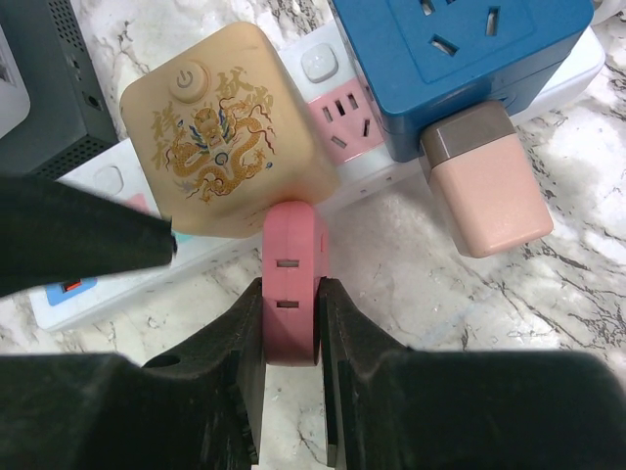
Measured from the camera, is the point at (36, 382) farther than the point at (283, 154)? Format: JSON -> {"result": false}
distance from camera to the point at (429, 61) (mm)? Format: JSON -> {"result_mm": 106}
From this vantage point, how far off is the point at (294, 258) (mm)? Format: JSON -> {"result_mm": 121}
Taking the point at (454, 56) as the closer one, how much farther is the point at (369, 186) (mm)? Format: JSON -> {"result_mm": 75}
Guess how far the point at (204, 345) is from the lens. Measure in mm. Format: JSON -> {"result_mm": 85}
